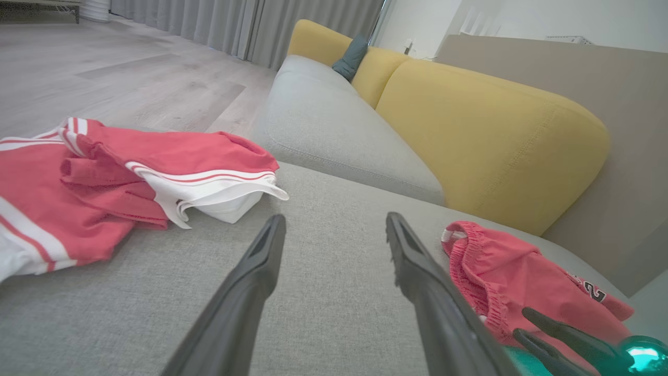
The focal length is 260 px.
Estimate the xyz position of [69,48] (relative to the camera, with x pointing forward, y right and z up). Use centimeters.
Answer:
(146.9, -163.9, 93.9)

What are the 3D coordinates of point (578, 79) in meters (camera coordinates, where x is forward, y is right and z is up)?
(0.808, 0.815, 0.403)

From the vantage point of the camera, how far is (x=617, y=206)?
64.2cm

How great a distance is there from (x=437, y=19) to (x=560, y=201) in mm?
1671

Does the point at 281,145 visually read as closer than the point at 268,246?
No

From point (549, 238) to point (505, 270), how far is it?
0.676 metres

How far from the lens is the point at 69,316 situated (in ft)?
0.485

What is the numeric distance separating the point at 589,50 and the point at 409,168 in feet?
2.454

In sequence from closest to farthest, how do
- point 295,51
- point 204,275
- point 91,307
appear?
point 91,307
point 204,275
point 295,51

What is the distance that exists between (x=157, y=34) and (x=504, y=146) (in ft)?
11.411

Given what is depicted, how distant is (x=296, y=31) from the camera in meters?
2.438

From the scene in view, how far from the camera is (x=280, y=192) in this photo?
0.271m

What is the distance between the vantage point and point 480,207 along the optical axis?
0.703 metres

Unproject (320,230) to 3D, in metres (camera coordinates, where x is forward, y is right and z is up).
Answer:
(0.294, -0.015, -0.035)

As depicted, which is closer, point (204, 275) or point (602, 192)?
point (204, 275)

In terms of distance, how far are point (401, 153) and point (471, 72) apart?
0.489m

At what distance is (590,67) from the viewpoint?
30.63 inches

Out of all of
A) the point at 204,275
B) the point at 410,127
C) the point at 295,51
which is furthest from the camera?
the point at 295,51

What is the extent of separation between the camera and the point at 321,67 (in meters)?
2.127

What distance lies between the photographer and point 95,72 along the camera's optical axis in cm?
132.1

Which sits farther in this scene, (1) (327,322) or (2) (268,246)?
(1) (327,322)

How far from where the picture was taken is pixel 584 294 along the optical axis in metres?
0.296

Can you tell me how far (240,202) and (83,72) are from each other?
1725mm
